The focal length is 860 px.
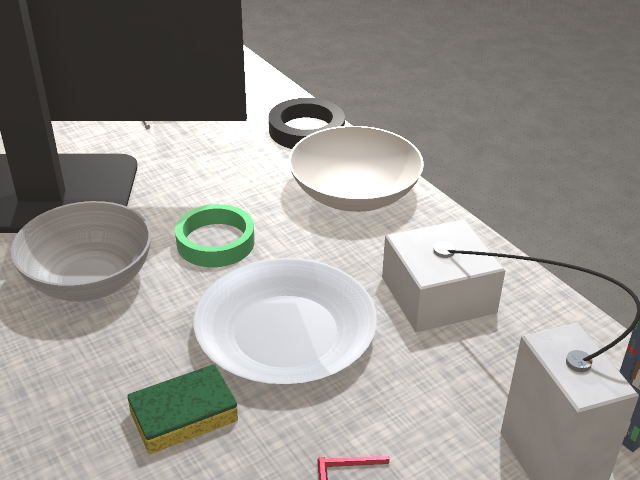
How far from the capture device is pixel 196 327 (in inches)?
35.28

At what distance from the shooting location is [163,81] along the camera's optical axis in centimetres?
102.4

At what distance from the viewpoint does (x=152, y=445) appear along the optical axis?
0.790 metres

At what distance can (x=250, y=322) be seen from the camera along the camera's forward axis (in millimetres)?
933

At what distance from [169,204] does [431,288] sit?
1.283 ft

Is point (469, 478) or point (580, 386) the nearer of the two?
point (580, 386)

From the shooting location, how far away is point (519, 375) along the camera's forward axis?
2.487 feet

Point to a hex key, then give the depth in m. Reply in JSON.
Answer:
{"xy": [347, 462], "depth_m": 0.786}

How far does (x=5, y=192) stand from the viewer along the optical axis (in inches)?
43.72

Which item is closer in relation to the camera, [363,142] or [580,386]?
[580,386]

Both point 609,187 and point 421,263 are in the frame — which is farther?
point 609,187

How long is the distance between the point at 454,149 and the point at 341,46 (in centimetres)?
73.5

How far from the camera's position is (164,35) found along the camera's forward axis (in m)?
0.988

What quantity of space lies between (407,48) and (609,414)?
7.954 feet

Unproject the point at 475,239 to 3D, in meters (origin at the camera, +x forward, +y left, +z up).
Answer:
(0.953, -0.172, 0.001)

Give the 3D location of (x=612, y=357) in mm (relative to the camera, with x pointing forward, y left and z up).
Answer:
(903, -307, -123)

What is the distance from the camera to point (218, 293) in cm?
94.6

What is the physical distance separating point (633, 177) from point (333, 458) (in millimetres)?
1823
